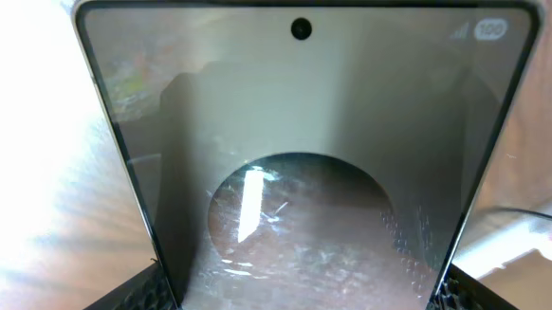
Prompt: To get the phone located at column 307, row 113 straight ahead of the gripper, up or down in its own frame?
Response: up

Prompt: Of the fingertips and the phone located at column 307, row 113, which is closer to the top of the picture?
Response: the phone located at column 307, row 113

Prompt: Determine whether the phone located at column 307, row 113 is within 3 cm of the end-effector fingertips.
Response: no

